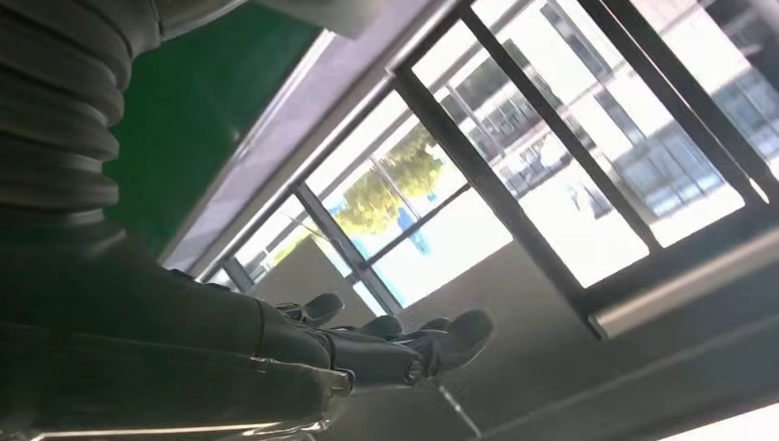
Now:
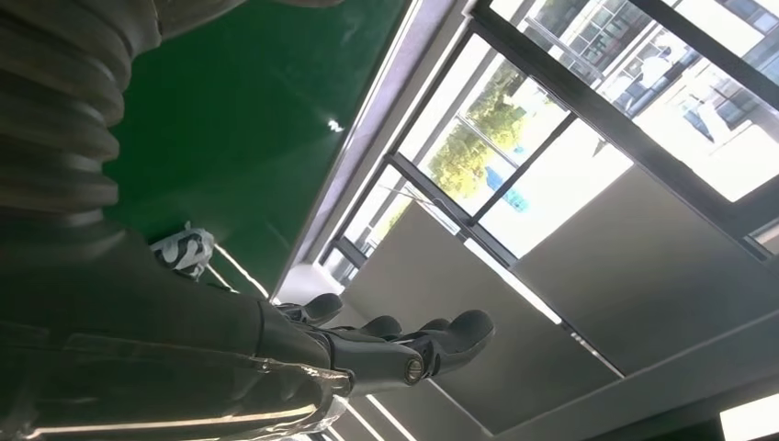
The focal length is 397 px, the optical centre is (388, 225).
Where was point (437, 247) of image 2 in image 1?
[326, 285]
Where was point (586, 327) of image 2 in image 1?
[455, 381]
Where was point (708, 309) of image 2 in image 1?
[556, 378]
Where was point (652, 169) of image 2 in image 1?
[526, 247]
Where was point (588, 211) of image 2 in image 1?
[470, 275]
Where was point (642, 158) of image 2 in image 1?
[519, 236]
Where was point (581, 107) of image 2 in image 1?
[476, 179]
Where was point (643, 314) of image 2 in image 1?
[503, 377]
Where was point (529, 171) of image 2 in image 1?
[425, 227]
